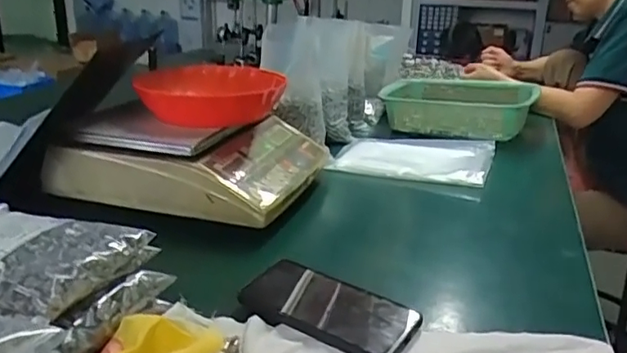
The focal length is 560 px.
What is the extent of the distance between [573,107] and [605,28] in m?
0.190

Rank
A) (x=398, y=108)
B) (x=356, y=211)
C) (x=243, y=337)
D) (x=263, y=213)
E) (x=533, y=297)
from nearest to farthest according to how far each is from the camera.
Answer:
(x=243, y=337) < (x=533, y=297) < (x=263, y=213) < (x=356, y=211) < (x=398, y=108)

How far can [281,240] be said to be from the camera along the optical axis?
2.444 feet

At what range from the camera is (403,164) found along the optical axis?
896mm

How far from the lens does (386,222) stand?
2.590 feet

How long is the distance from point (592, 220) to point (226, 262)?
3.244 feet

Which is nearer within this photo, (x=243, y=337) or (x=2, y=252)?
(x=2, y=252)

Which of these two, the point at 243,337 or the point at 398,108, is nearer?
the point at 243,337

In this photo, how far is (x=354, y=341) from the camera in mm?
475

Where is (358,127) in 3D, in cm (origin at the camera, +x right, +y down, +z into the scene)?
(9.0, -9.7, 112.0)

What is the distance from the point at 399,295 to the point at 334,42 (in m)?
0.552

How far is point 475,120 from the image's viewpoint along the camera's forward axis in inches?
40.17

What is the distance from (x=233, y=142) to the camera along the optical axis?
754mm

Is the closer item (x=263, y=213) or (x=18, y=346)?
(x=18, y=346)

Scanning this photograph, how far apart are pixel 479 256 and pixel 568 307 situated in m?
0.113

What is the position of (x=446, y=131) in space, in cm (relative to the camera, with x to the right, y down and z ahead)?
(25.3, -8.5, 106.0)

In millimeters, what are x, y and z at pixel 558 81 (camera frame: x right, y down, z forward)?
(617, -239, 1398)

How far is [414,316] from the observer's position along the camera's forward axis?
50.5 centimetres

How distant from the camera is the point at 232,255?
0.742 m

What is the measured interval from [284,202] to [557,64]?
3.194 ft

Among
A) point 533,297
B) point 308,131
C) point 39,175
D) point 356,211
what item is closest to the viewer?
point 533,297

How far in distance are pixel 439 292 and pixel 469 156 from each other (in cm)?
40.8

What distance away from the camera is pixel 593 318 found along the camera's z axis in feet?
1.692
